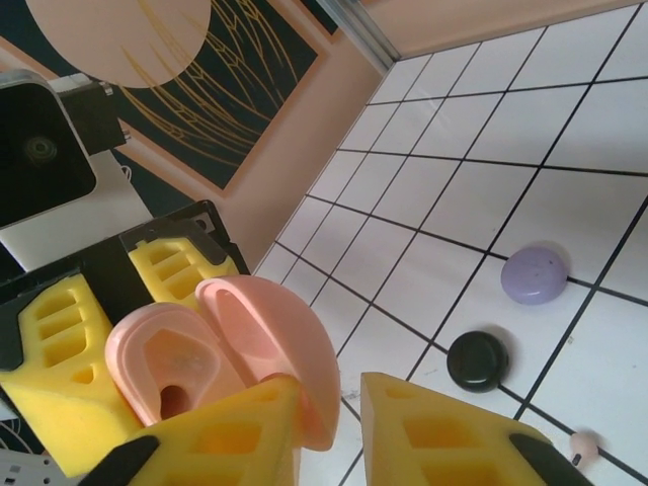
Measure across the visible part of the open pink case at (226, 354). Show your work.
Real span ≈ 5.1 cm
Edge pixels: (109, 337), (339, 371)
Apparent span = √((339 - 109)² + (371 - 337)²) = 232 px
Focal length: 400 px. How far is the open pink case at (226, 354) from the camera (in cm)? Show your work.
Depth = focal length · real span / apparent span = 400 · 5.1 / 232 = 8.8 cm
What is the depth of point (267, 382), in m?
0.084
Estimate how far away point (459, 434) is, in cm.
6.9
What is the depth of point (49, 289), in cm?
12.6
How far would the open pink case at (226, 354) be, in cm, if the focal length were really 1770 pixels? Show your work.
Depth = focal length · real span / apparent span = 1770 · 5.1 / 232 = 38.9 cm
